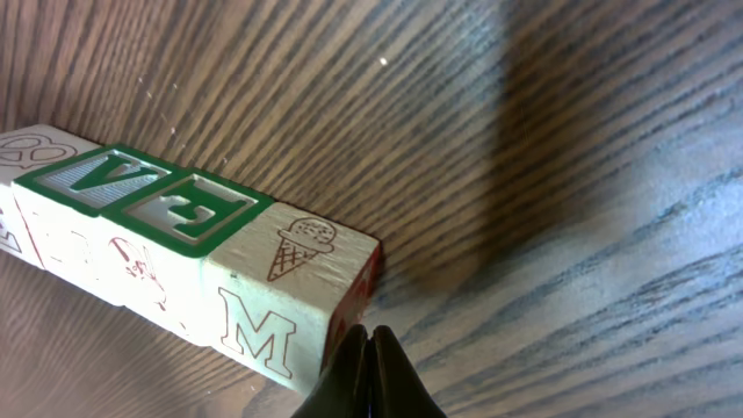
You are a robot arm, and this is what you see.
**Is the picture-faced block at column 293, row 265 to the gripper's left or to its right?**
Left

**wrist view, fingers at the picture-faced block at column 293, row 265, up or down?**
Up

